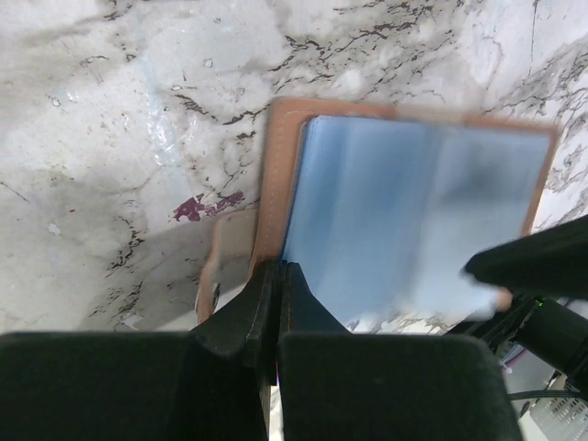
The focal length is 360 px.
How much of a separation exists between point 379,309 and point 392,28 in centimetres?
14.0

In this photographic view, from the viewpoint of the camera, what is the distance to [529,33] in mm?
185

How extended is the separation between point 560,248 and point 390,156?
0.071 meters

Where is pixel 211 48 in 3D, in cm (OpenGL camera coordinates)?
(-2.5, 5.1, -10.3)

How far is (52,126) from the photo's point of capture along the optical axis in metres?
0.090

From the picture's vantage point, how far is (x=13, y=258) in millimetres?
99

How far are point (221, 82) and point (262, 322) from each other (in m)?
0.072

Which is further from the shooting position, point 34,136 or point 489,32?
point 489,32

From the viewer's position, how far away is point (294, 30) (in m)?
0.114

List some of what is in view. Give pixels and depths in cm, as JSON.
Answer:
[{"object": "card holder", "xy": [413, 210], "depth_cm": 17.6}]

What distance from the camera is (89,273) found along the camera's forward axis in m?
0.112

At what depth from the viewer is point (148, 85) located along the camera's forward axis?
0.322 feet

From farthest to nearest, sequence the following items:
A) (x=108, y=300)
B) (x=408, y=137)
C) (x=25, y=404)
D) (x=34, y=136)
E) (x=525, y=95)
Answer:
1. (x=525, y=95)
2. (x=408, y=137)
3. (x=108, y=300)
4. (x=34, y=136)
5. (x=25, y=404)

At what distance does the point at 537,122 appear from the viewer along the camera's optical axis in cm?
23.3

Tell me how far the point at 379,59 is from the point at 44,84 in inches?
4.36

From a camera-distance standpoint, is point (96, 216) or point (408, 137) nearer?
point (96, 216)

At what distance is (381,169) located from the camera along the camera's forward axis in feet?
0.509

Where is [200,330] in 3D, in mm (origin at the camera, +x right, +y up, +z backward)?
(-21, -23, -78)
